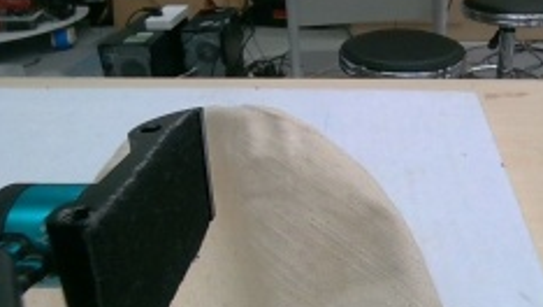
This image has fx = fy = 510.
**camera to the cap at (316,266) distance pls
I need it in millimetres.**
Approx. 171 millimetres.

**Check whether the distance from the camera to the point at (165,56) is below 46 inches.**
No.

